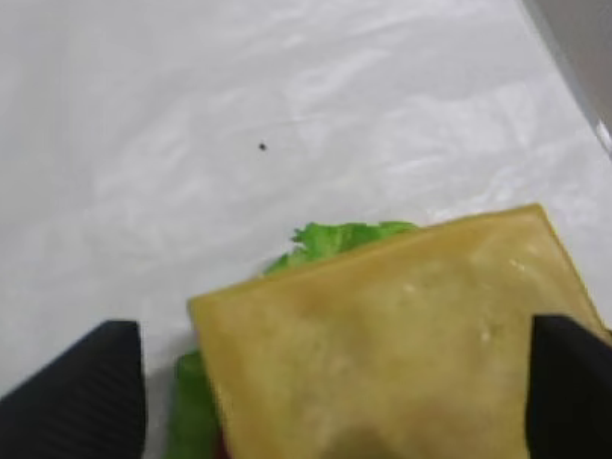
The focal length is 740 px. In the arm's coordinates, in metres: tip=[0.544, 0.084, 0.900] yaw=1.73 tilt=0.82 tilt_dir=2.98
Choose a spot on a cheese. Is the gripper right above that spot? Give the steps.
Cheese: pixel (368, 370)
Going straight down, the gripper lands at: (295, 391)
Error right in the picture ≈ 0.015 m
Error up in the picture ≈ 0.005 m
Picture right, in the arm's axes = (cos(yaw), sin(yaw)) = (cos(1.73), sin(1.73)) = (-0.159, 0.987)
Picture up, in the arm's axes = (-sin(yaw), cos(yaw)) = (-0.987, -0.159)
Move = error right × picture right + error up × picture up = 0.015 × (-0.159, 0.987) + 0.005 × (-0.987, -0.159) = (-0.007, 0.014) m
Goal = tip + move = (0.544, 0.084) + (-0.007, 0.014) = (0.537, 0.098) m
Length of the move = √((-0.007)² + 0.014²) = 0.016 m
Lined up (within 0.02 m)? 0.016 < 0.02, so yes
